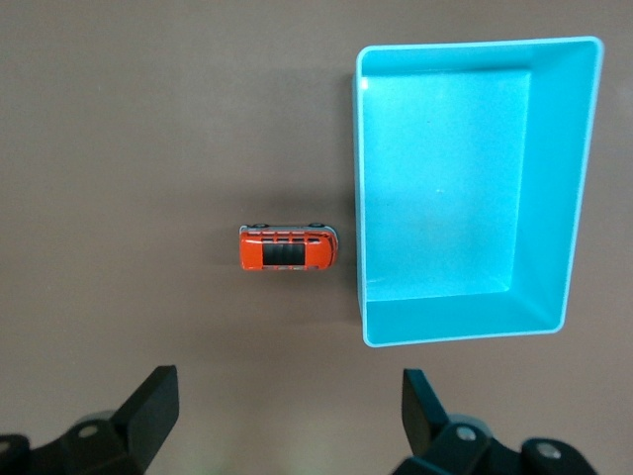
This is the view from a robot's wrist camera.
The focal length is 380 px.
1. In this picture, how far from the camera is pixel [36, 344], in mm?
526 millimetres
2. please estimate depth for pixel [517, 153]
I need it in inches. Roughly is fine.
19 inches
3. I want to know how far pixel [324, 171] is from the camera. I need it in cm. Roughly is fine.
49 centimetres
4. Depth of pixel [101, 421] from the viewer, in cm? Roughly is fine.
11 centimetres
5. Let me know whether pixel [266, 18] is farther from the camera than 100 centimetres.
No
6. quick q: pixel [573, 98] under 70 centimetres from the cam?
Yes
